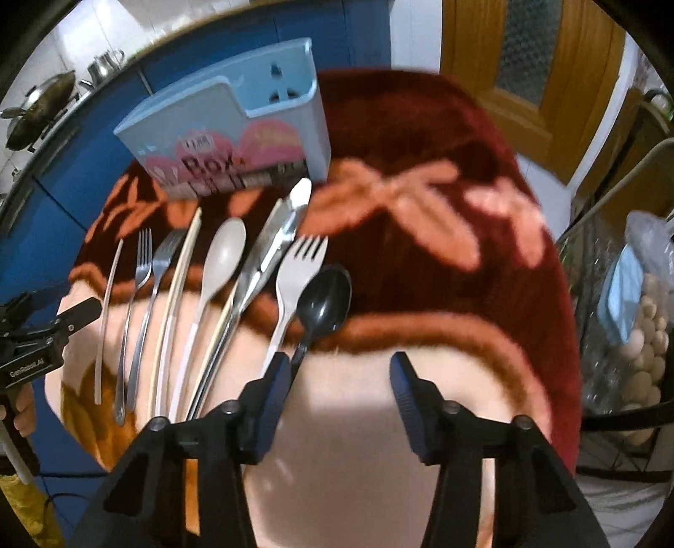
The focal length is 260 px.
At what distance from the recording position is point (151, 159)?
17.0 centimetres

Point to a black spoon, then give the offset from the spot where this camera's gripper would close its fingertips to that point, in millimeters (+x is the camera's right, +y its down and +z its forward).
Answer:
(324, 299), offset (-8, -33, 13)

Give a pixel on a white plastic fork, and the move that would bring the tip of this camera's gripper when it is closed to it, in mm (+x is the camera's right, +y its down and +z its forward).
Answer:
[299,270], offset (-25, -50, 29)

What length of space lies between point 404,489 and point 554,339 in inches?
5.16

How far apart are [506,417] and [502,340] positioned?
46mm

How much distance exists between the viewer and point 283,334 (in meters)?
0.148

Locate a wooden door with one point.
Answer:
[548, 76]

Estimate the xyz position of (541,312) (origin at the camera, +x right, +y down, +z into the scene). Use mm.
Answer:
(135, 13, 131)

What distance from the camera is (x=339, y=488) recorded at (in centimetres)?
11.1

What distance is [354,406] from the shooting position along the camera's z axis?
128 mm

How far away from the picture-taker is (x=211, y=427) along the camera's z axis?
0.216 feet

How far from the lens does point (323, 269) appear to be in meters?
0.148

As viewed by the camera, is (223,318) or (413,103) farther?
(413,103)

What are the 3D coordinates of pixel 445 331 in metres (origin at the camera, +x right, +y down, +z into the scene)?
(0.061, 0.022, 0.138)

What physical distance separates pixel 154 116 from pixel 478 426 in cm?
26.8

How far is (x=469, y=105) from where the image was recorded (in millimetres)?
226

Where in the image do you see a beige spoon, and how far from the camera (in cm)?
[223,257], 16.9 cm

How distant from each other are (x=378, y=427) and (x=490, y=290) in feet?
0.349

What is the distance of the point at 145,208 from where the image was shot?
0.755 ft

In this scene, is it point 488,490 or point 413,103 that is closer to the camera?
point 488,490

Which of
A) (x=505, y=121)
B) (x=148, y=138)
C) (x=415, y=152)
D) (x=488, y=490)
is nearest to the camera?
(x=488, y=490)
